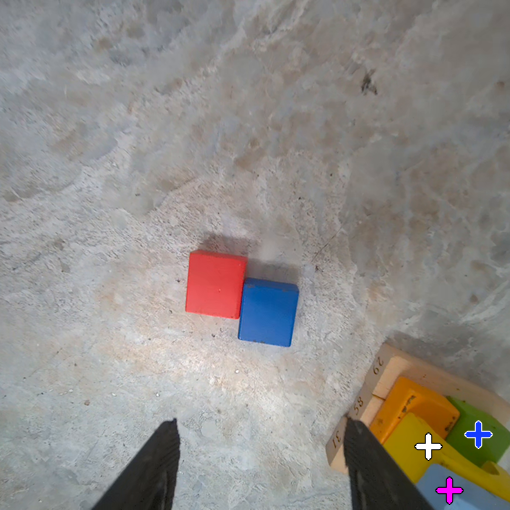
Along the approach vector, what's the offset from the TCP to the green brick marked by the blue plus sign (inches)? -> 1.3 inches
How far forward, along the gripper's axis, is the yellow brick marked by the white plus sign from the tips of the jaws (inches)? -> 0.7 inches
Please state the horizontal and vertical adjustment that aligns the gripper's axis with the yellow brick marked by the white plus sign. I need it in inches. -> 3.0 inches right / 1.2 inches down
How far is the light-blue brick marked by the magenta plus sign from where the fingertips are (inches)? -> 3.0 inches
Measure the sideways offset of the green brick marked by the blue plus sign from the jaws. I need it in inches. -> 4.4 inches right
